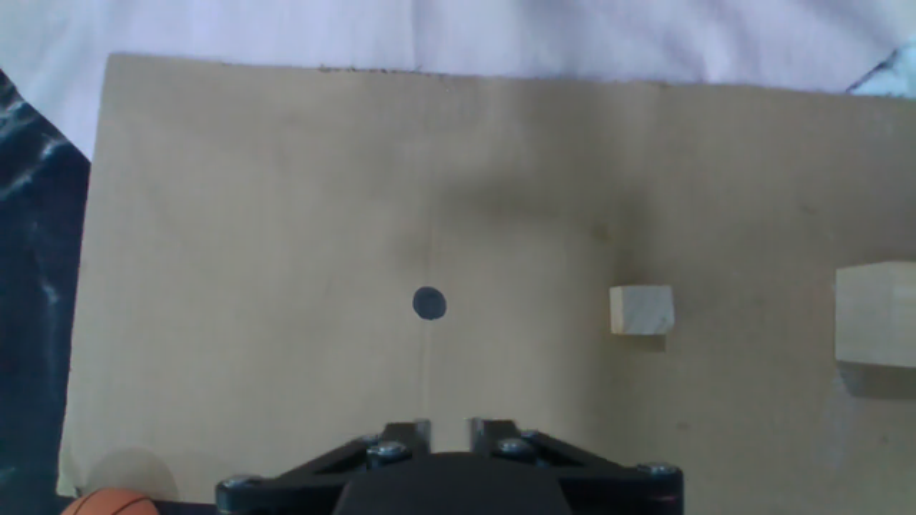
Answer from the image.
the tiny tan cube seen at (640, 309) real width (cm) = 3.8
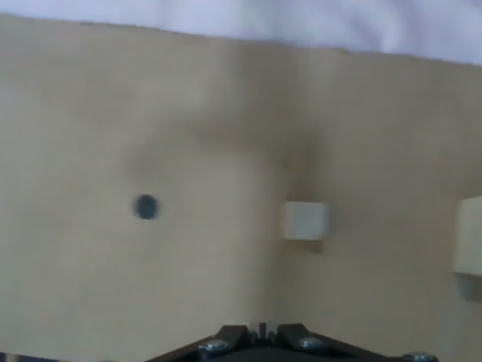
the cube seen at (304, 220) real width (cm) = 3.7
